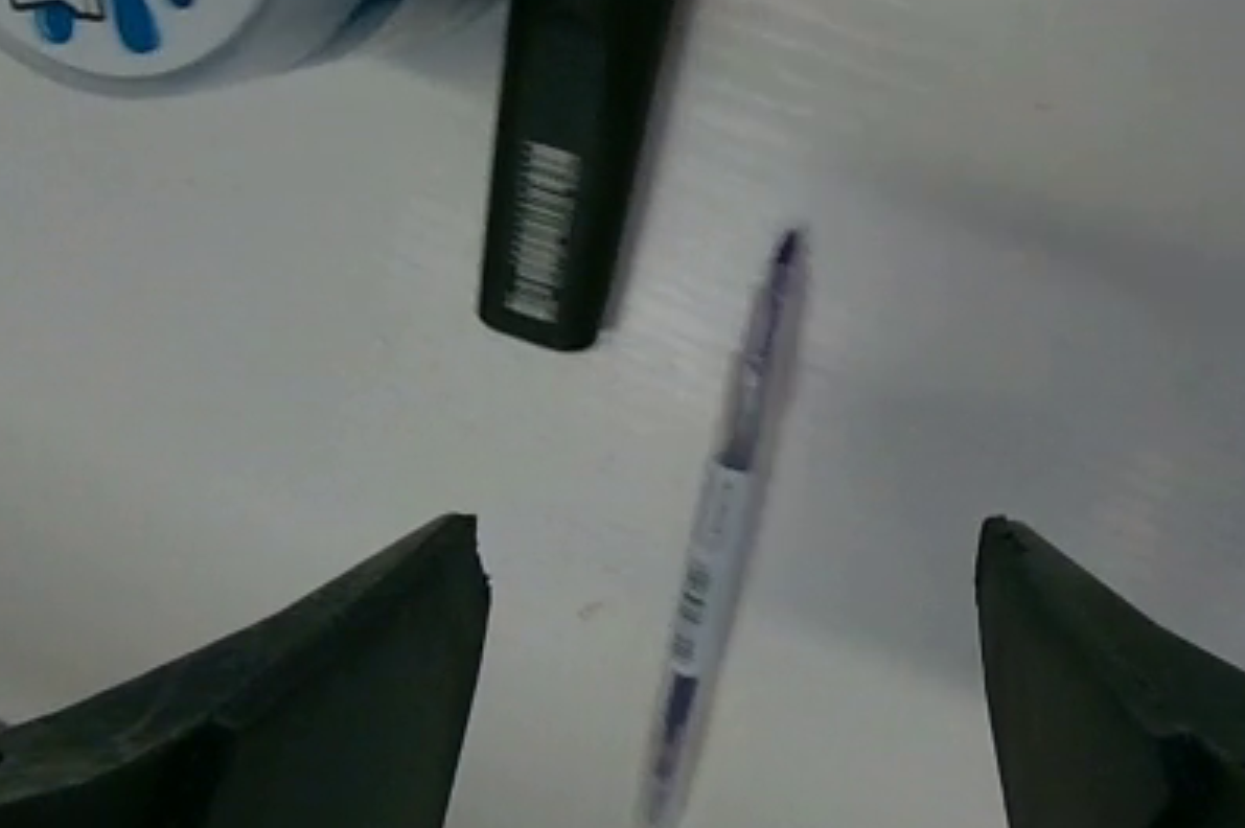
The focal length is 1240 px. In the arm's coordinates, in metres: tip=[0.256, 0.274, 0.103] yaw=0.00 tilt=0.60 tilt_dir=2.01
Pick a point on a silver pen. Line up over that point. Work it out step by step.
Silver pen: at (729, 509)
Spot straight below the gripper: (868, 356)
Offset right in the picture ≈ -0.026 m
Offset up in the picture ≈ -0.033 m
Picture right, in the arm's axes = (cos(yaw), sin(yaw)) = (cos(0.00), sin(0.00)) = (1.000, 0.000)
Picture up, in the arm's axes = (-sin(yaw), cos(yaw)) = (0.000, 1.000)
Move = offset right · picture right + offset up · picture up = -0.026 · (1.000, 0.000) + (-0.033) · (0.000, 1.000) = (-0.026, -0.033) m
Goal = tip + move = (0.256, 0.274) + (-0.026, -0.033) = (0.230, 0.241) m
Distance to move = √((-0.026)² + (-0.033)²) = 0.042 m
Already lined up (within 0.02 m)? 0.042 ≥ 0.02, so no
